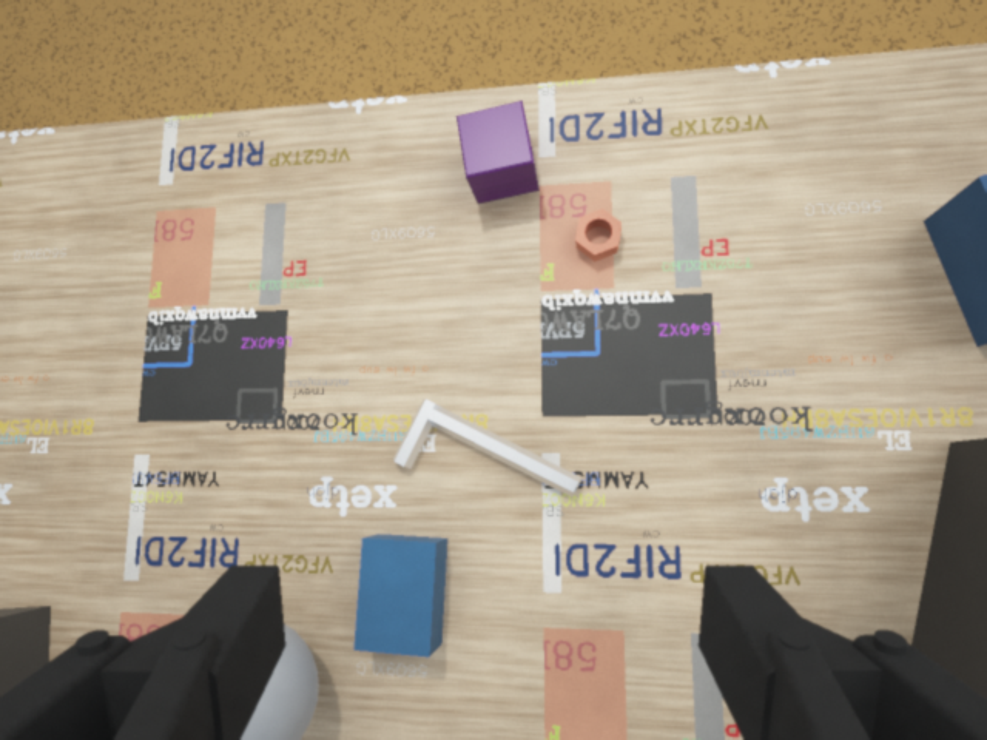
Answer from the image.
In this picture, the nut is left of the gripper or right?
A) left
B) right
B
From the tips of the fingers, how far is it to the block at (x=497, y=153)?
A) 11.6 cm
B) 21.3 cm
B
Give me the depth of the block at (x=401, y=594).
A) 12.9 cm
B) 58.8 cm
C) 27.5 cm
C
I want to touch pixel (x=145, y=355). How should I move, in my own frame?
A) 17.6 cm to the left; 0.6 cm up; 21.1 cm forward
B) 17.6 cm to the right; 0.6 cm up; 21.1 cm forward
A
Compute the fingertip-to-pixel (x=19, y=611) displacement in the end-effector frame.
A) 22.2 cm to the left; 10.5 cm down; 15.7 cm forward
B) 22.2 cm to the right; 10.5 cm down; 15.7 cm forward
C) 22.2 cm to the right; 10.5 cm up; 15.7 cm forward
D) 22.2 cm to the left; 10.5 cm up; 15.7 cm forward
A
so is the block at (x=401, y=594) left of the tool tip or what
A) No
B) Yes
B
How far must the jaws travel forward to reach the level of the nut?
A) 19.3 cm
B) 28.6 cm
A
